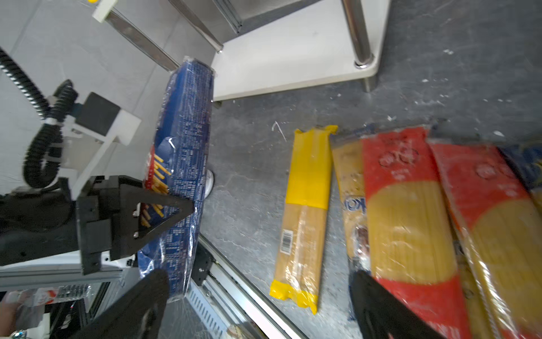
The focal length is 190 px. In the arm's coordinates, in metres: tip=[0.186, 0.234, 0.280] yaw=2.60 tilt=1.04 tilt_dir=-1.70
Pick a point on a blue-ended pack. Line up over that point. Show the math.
Blue-ended pack: at (179, 150)
Where the gripper would land: (354, 267)
Offset right in the image: about -0.123 m
Offset up in the image: about 0.119 m
Image right, in the arm's axes = (cos(yaw), sin(yaw)) = (cos(2.60), sin(2.60)) = (-0.857, 0.516)
Image up, in the arm's axes = (-sin(yaw), cos(yaw)) = (-0.516, -0.857)
Move = offset right * image right + offset up * image up = -0.123 * (-0.857, 0.516) + 0.119 * (-0.516, -0.857) = (0.044, -0.165) m
Target = tip + move = (0.186, 0.234) + (0.044, -0.165) = (0.230, 0.069) m
Length of the move = sqrt(0.044^2 + (-0.165)^2) = 0.171 m
Lined up already (within 0.02 m)? 0.171 >= 0.02, so no
